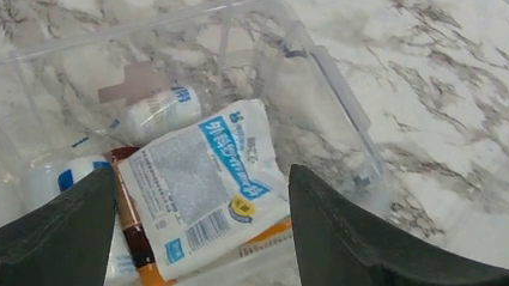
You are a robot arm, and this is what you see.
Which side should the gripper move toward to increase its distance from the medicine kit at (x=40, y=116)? right
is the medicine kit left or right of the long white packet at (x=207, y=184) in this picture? left
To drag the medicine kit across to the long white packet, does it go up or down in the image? down
